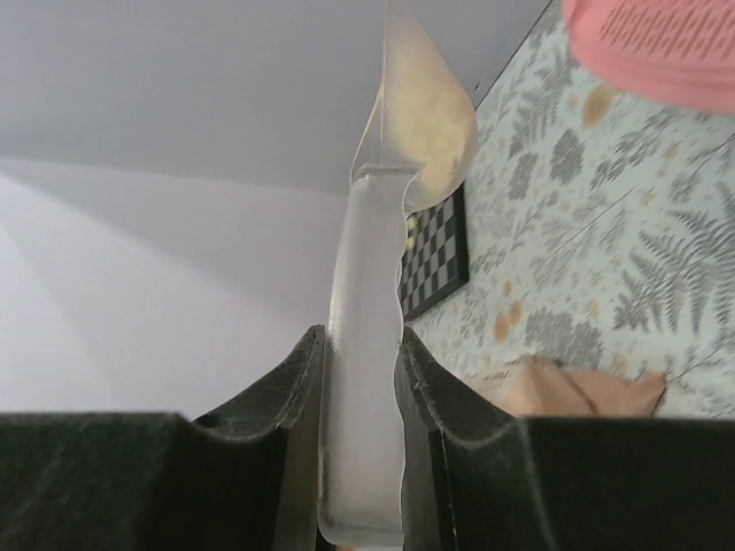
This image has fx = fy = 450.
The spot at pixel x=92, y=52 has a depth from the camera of 664 millimeters.
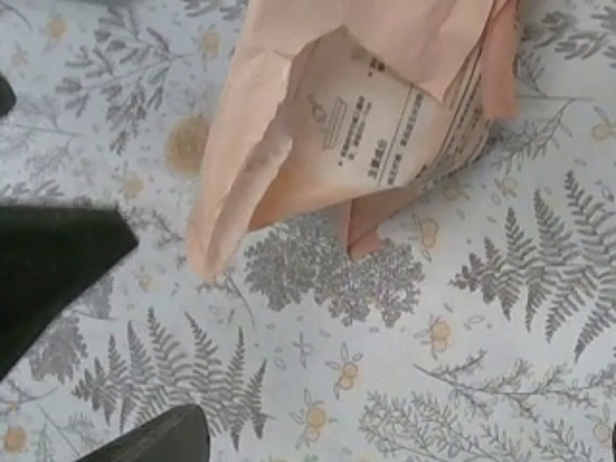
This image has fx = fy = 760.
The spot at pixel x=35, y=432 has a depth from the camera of 557 millimeters.
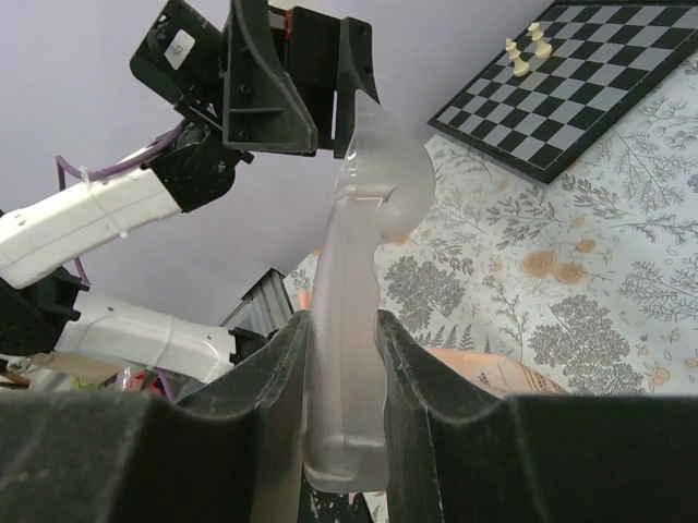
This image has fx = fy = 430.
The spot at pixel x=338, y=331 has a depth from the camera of 132 millimeters.
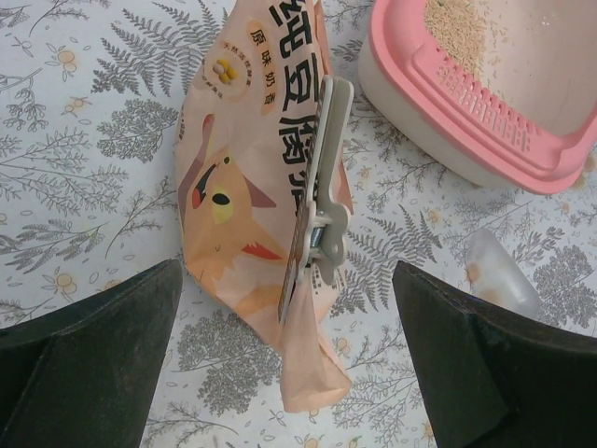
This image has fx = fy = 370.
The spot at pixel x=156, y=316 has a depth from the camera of 123 millimeters.
